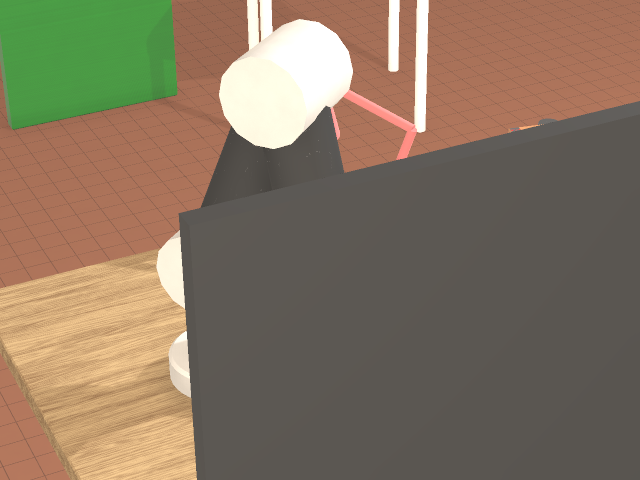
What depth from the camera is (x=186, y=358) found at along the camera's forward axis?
1761 millimetres

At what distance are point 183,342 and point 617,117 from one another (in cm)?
76.3

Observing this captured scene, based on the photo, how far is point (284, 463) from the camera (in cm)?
117.4

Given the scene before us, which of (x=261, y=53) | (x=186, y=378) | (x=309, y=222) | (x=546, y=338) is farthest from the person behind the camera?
(x=186, y=378)

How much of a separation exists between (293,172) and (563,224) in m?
0.41

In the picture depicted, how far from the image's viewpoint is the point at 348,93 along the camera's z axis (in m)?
1.97

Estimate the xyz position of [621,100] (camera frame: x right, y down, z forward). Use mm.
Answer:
(788, -365, 3954)

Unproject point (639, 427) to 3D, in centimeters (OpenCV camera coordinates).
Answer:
(28.5, 16.7, 134.9)

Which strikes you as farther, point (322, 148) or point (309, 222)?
point (322, 148)

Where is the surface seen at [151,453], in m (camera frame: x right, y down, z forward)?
(-0.185, 0.235, 1.664)

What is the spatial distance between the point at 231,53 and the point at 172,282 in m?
2.63

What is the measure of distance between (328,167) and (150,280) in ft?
1.68

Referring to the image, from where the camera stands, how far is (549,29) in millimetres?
4378

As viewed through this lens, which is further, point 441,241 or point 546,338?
point 546,338

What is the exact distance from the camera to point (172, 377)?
176.6 centimetres

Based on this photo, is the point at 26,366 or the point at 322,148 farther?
the point at 26,366

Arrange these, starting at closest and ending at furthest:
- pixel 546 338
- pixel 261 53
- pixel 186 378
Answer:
pixel 546 338, pixel 261 53, pixel 186 378

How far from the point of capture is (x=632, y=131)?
1181 mm

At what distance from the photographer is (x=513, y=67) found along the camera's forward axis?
4147mm

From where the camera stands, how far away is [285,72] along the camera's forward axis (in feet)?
4.89

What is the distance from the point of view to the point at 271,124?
1.53 meters

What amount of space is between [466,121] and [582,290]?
264.8cm

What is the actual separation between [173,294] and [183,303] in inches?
0.60
